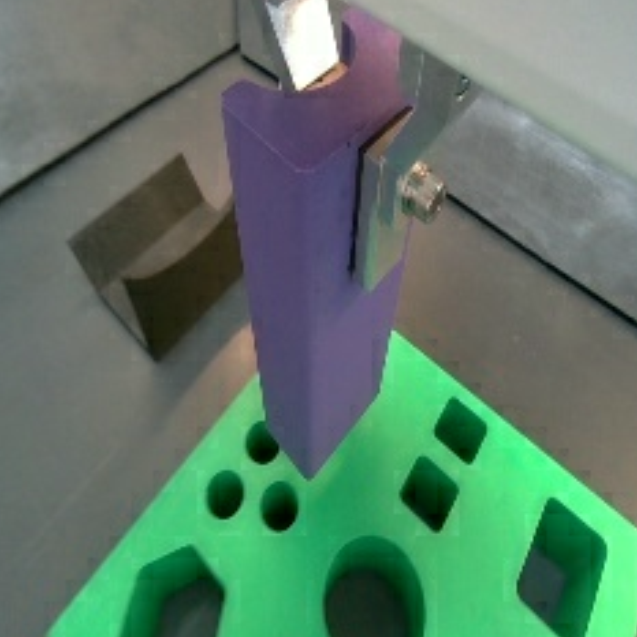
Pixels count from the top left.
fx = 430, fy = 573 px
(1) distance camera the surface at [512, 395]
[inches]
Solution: around 13.2 inches
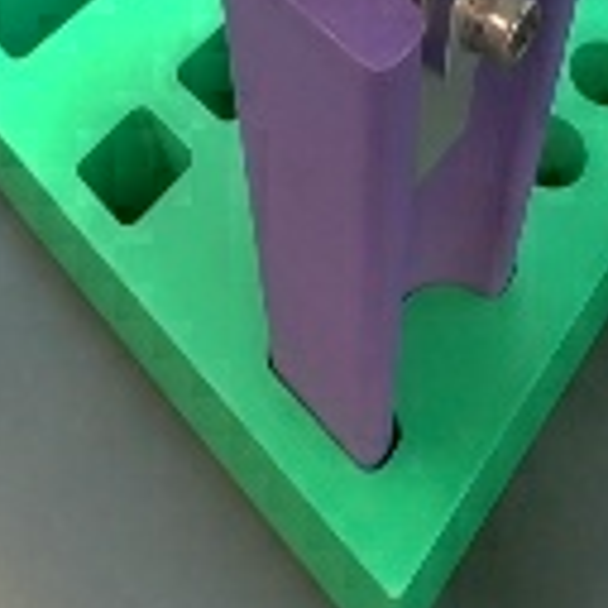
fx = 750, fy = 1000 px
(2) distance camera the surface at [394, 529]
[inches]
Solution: around 6.8 inches
